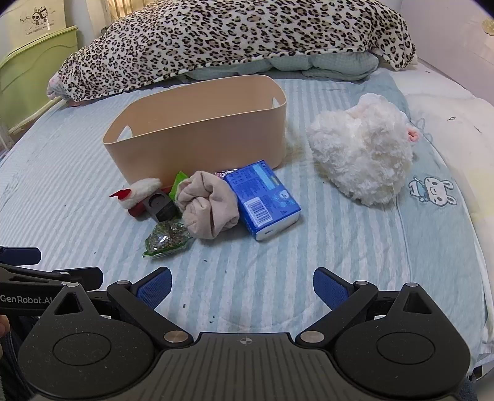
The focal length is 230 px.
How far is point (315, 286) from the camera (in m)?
0.13
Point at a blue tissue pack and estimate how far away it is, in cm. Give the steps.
Pixel: (262, 197)
Edges: (241, 168), (281, 230)
Apparent size = sqrt((281 - 241)^2 + (230 - 168)^2) = 74 px
Real size: about 9.8 cm
Depth = focal length * real size / apparent size = 230 * 9.8 / 74 = 30.5 cm
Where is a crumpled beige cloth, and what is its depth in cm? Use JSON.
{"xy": [208, 204], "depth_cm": 25.8}
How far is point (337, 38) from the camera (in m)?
0.49
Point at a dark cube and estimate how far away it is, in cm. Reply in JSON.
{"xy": [161, 206], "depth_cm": 29.1}
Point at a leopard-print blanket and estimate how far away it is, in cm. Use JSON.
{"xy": [241, 33], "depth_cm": 54.0}
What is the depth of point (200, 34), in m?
0.55
